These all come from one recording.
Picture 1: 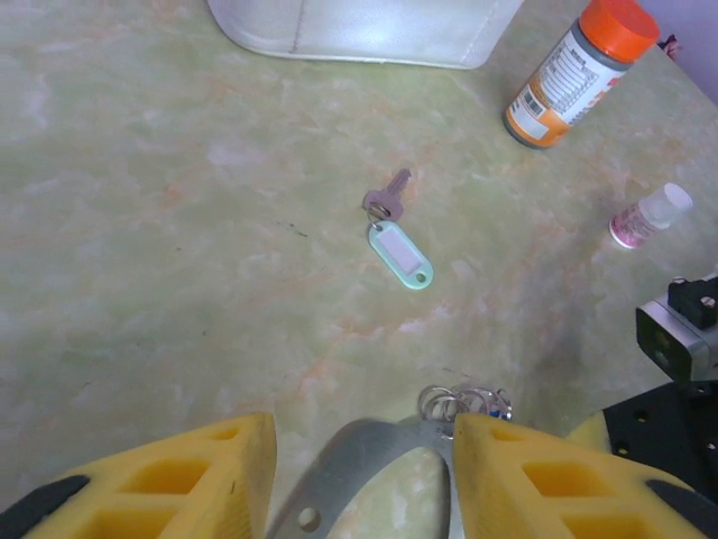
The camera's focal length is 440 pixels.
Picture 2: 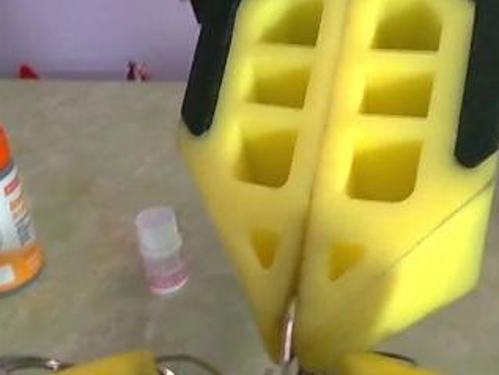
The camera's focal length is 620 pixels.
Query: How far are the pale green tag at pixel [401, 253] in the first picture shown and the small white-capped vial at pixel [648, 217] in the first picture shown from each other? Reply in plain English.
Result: I get 20.1 cm.
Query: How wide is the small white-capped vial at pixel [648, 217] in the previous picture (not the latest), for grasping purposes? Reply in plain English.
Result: The small white-capped vial at pixel [648, 217] in the previous picture (not the latest): about 2.7 cm.
